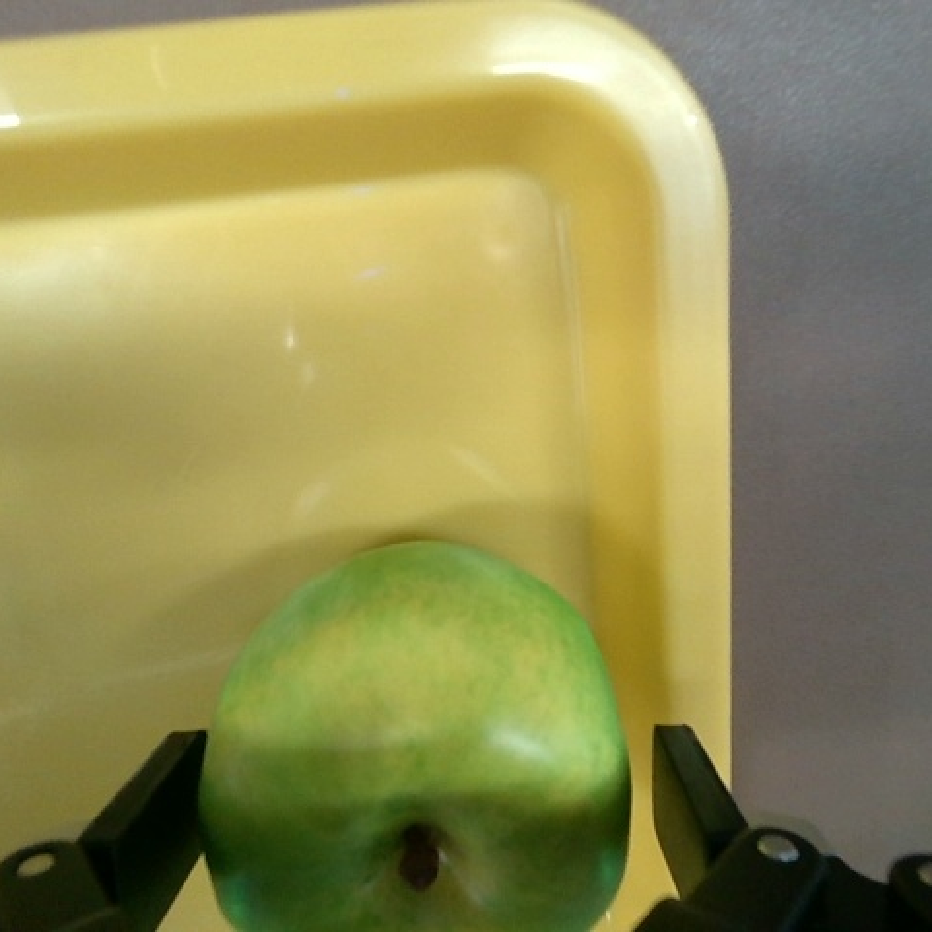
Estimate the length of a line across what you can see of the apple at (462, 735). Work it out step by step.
True size ≈ 6.9 cm
Opposite edges: (210, 735), (622, 735)
Size in the image = 622 - 210 = 412 px
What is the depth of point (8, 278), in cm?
14.9
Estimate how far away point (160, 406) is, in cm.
15.9
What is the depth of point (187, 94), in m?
0.118
